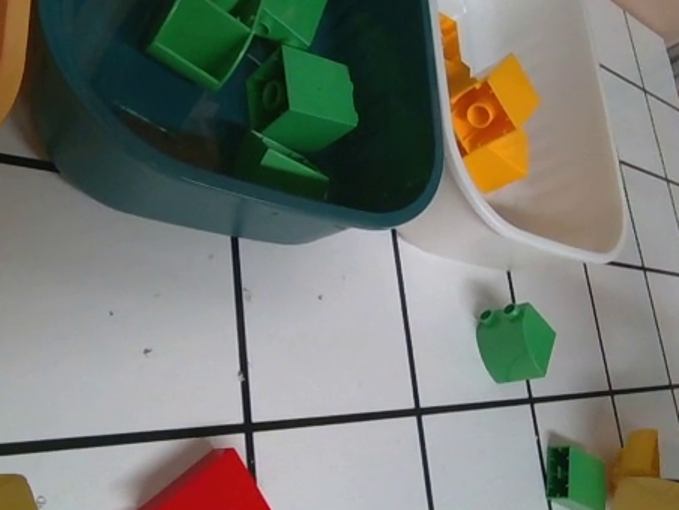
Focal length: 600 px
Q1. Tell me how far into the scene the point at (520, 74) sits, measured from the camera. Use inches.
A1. about 12.8 inches

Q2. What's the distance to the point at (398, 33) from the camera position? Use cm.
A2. about 29.0 centimeters

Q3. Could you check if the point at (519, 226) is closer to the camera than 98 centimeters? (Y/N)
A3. Y

